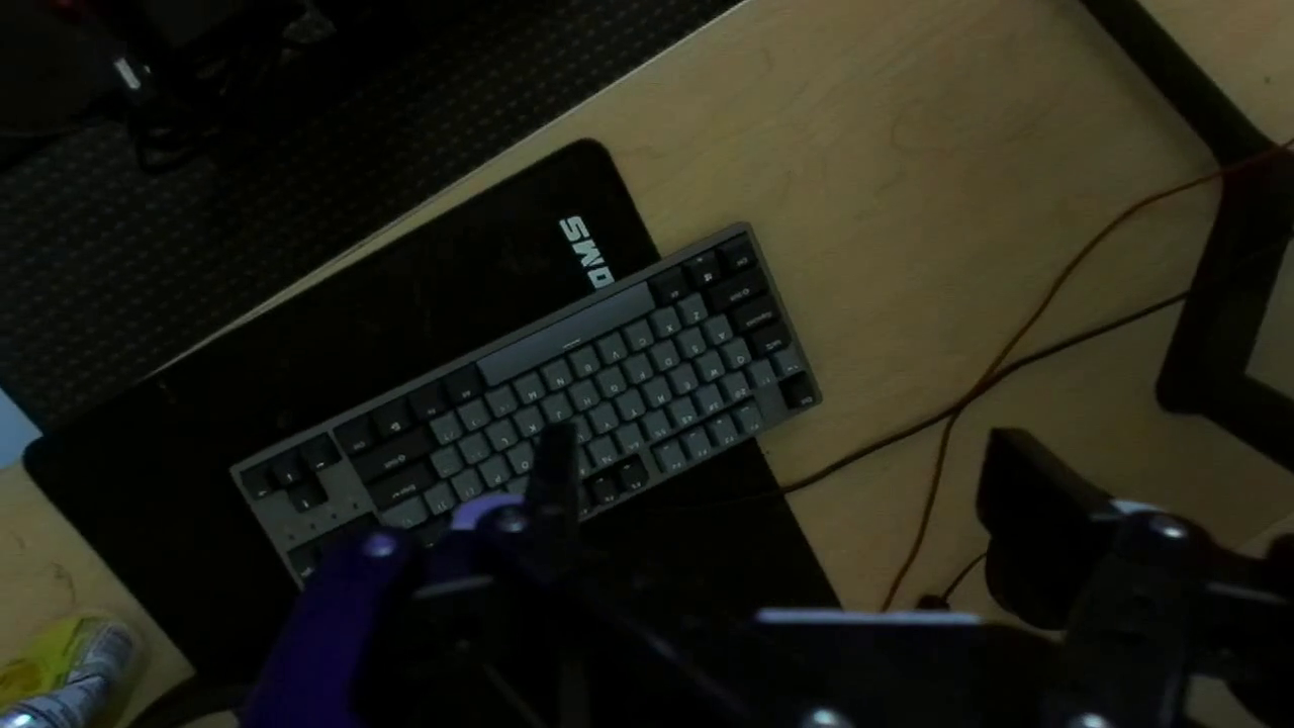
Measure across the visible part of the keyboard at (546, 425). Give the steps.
Physical size ~ 35.1 cm
Opposite edges: (279, 553), (784, 313)
Apparent size = sqrt((784 - 279)**2 + (553 - 313)**2) = 559 px
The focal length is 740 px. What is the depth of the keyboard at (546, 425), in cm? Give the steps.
Depth = focal length * physical size / apparent size = 740 * 35.1 / 559 = 46.5 cm
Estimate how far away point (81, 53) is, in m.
0.429
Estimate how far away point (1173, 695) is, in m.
0.074
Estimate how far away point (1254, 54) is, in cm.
53.5
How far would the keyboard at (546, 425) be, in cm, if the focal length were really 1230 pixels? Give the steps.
Depth = focal length * physical size / apparent size = 1230 * 35.1 / 559 = 77.2 cm
